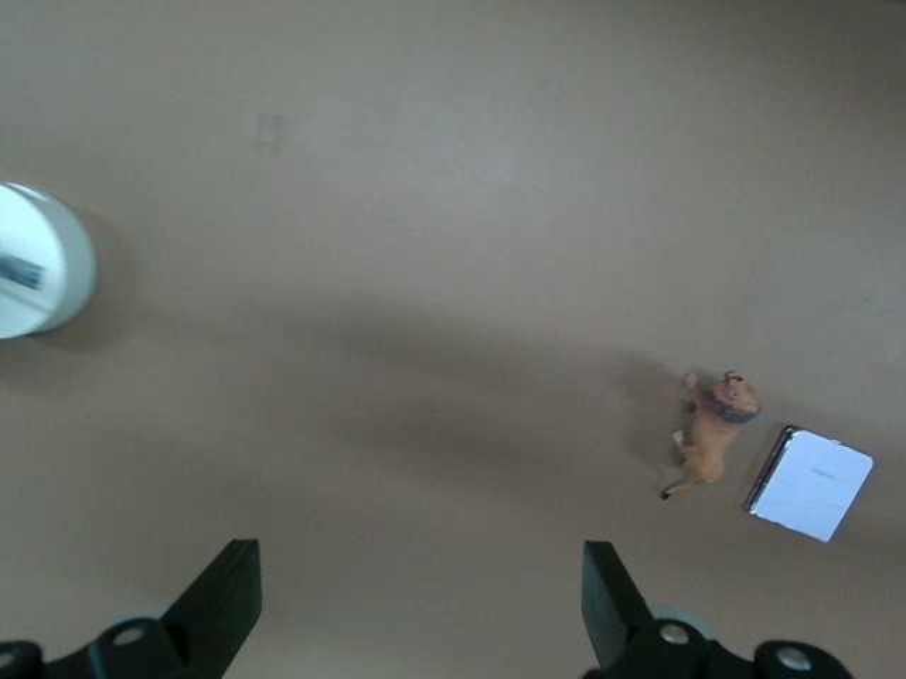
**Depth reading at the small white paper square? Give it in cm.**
47 cm

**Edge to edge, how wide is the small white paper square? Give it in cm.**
8 cm

